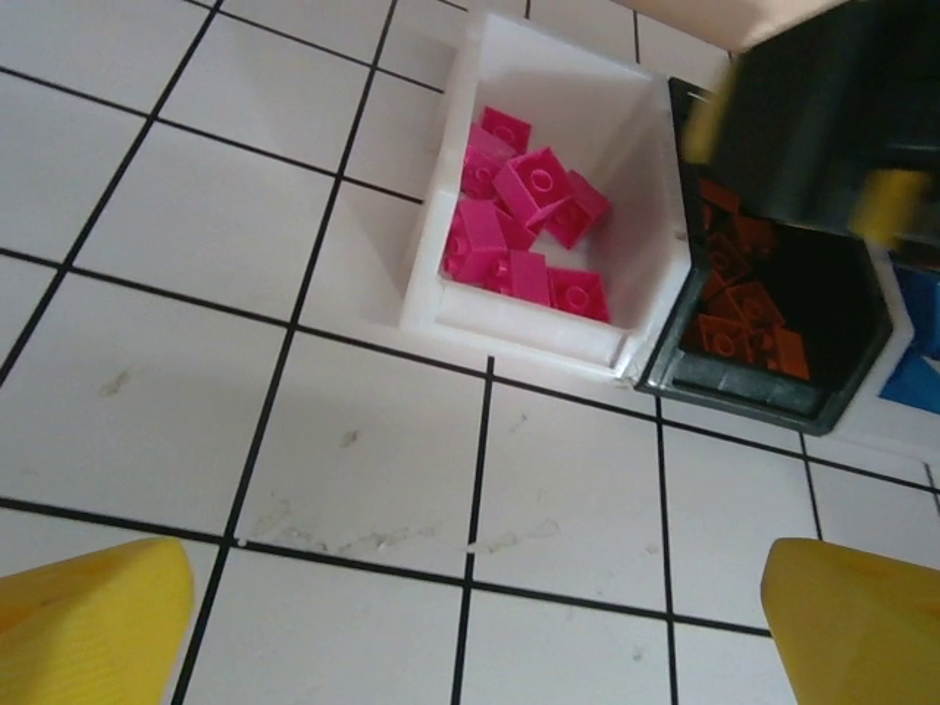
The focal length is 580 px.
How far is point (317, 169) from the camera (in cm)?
32.1
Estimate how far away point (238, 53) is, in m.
0.342
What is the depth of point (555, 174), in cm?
31.5
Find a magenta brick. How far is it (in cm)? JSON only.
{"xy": [533, 184], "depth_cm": 30.5}
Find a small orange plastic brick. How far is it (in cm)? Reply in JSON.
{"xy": [723, 337], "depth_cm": 32.9}
